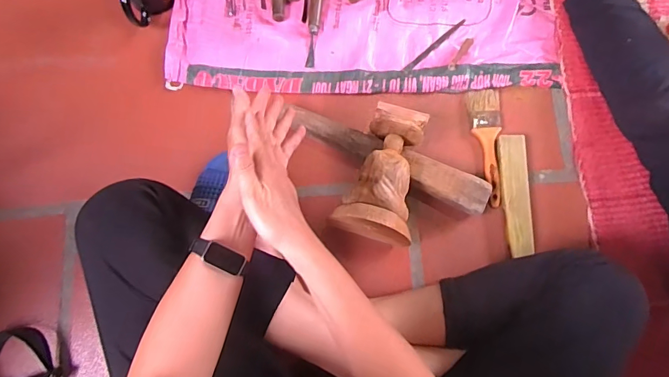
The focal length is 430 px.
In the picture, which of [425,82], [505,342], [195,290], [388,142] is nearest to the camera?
[195,290]

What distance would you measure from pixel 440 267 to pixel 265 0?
0.515 m

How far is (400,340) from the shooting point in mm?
417

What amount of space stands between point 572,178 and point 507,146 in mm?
114

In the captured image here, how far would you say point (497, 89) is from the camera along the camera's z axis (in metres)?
0.672

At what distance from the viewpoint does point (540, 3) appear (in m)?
0.701

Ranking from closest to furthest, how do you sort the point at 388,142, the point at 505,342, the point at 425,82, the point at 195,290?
the point at 195,290 → the point at 505,342 → the point at 388,142 → the point at 425,82

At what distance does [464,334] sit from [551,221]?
239mm

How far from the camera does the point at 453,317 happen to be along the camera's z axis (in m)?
0.541

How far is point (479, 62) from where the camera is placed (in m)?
0.674

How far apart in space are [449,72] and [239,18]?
0.353m

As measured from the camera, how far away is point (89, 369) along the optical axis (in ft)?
1.951

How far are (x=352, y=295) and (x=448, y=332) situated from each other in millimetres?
186

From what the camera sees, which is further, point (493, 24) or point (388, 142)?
point (493, 24)

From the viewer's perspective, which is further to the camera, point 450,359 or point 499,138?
point 499,138

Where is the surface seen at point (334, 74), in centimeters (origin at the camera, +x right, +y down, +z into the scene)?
(0.0, -18.3, 68.6)

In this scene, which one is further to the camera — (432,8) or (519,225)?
(432,8)

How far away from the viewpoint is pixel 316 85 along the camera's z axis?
0.681 metres

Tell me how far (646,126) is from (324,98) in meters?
0.471

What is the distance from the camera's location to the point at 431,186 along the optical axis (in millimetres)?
620

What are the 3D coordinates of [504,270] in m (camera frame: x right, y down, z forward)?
(0.211, 0.101, 0.529)

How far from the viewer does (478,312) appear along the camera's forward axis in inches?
20.92

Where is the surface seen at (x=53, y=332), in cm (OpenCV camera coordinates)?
(-40.8, 20.8, 61.7)
